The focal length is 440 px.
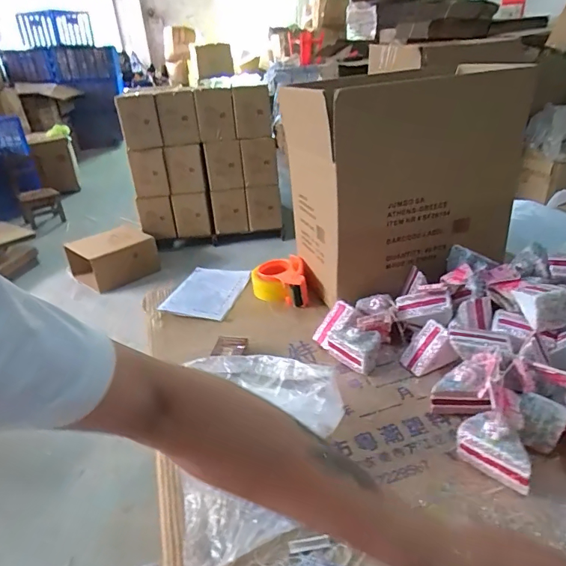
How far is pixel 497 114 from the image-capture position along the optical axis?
0.959 m

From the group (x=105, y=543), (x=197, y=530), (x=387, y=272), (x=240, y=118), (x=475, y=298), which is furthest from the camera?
(x=240, y=118)

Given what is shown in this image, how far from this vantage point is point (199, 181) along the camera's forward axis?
9.312 ft

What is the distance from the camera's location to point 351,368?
740mm

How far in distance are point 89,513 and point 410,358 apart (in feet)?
3.688

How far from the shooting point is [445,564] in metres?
0.304

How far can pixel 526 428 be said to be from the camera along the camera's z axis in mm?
558

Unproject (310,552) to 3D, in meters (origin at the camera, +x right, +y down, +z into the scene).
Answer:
(0.030, 0.293, 0.482)

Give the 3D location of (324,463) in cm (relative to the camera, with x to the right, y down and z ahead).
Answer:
(3.2, 14.1, 34.5)

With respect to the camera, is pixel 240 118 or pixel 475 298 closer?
pixel 475 298

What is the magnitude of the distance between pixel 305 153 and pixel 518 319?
46.2 cm

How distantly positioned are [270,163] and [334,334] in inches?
87.81

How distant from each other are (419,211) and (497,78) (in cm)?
26.9

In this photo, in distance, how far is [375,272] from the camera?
888 millimetres

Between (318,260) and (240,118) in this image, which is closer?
(318,260)

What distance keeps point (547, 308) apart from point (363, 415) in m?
0.325

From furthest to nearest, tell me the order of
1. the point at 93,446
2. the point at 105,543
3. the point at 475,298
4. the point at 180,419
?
1. the point at 93,446
2. the point at 105,543
3. the point at 475,298
4. the point at 180,419

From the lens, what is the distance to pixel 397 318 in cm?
77.9

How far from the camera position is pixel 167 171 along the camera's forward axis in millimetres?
2764

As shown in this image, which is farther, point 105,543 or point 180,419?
point 105,543

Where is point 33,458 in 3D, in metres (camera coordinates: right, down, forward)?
(-0.774, 0.544, 1.373)

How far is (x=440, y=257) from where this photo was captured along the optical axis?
2.846 feet

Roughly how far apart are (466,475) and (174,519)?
363 mm
